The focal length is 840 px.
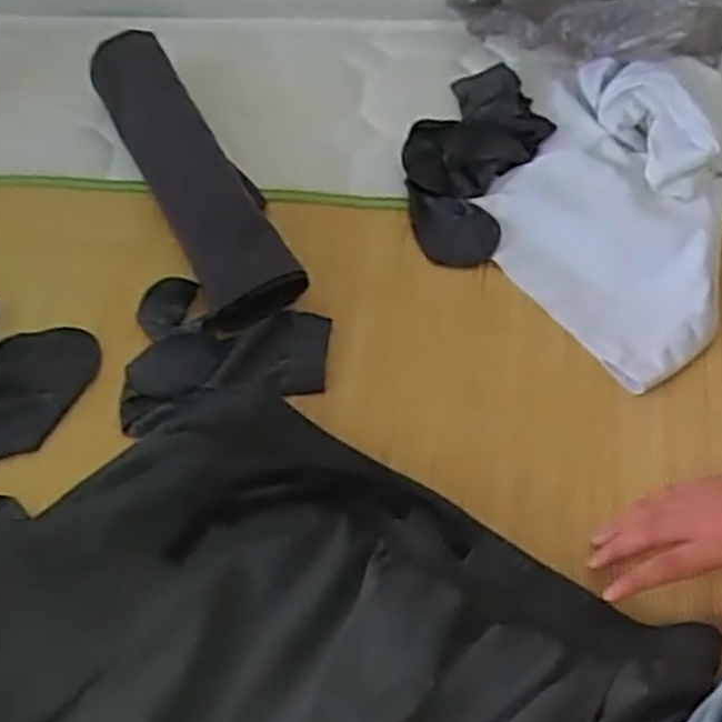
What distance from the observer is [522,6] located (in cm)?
93.6

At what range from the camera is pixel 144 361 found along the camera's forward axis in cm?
71.3

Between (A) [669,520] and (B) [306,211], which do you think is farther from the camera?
(B) [306,211]

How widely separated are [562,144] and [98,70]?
49.0 cm

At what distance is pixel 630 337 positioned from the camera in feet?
2.37

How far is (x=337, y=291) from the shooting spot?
75.7 cm

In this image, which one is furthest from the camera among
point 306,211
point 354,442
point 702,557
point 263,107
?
point 263,107

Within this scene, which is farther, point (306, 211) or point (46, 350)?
point (306, 211)

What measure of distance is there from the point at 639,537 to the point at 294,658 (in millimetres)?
255

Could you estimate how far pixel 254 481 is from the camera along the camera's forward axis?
61.9 centimetres

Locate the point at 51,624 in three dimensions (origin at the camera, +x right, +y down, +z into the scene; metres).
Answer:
(-0.220, 0.187, 0.576)

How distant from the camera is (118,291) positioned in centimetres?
80.4

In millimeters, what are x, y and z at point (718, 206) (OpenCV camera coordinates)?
(326, -140, 804)

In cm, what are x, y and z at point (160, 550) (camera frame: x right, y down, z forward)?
(-15.0, 14.2, 61.6)

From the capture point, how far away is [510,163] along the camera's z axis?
0.84 m

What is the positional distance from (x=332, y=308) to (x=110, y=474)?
243 millimetres

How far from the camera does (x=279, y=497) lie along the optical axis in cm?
61.5

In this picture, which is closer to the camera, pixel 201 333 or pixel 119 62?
pixel 201 333

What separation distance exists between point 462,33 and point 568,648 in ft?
2.39

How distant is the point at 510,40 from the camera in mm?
969

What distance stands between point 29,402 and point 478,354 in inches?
15.28

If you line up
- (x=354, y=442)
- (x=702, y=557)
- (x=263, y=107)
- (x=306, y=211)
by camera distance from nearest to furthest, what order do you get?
(x=702, y=557), (x=354, y=442), (x=306, y=211), (x=263, y=107)

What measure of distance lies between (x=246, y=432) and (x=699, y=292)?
1.319 ft
